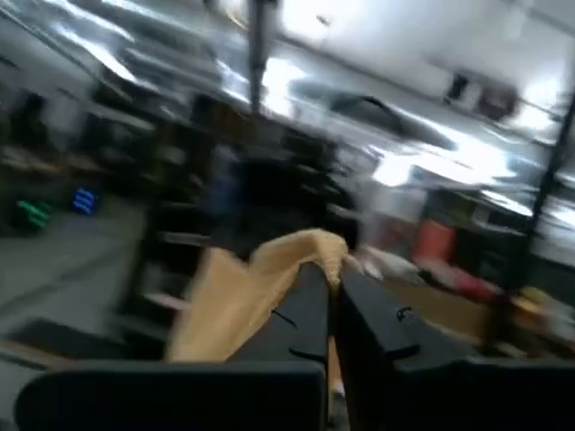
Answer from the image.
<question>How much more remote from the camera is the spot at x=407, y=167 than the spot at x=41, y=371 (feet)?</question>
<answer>7.2 ft.</answer>
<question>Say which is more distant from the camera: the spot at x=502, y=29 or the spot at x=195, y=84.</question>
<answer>The spot at x=195, y=84.</answer>
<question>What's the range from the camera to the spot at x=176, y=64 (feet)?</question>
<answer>15.9 ft.</answer>
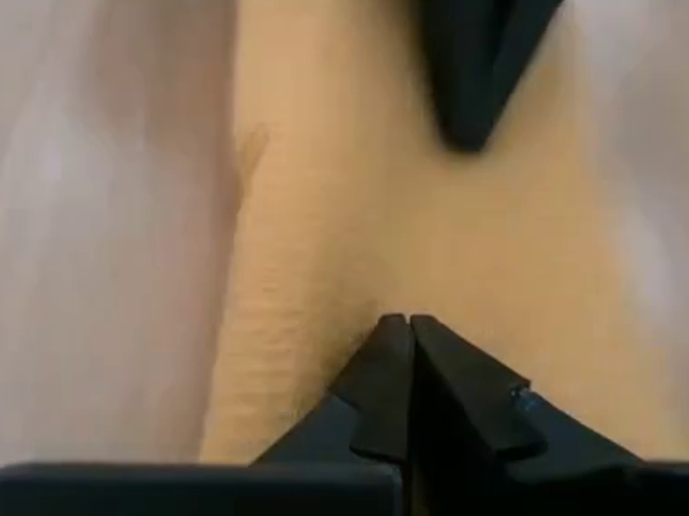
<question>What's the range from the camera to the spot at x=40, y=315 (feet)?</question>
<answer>0.4 ft.</answer>
